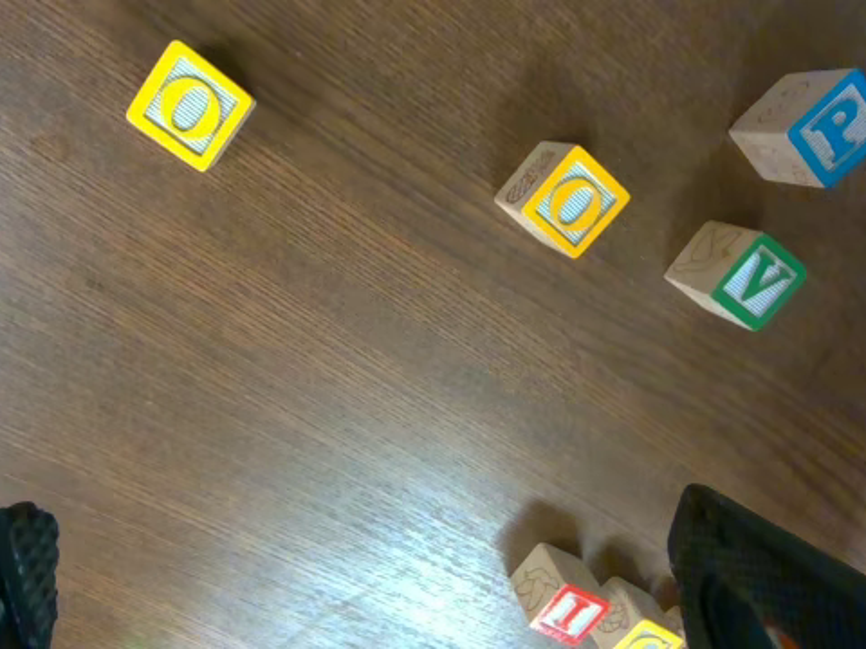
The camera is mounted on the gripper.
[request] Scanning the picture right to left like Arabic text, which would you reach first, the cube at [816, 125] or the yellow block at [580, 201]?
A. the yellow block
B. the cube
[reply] B.
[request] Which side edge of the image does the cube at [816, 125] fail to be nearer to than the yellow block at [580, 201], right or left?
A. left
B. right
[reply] A.
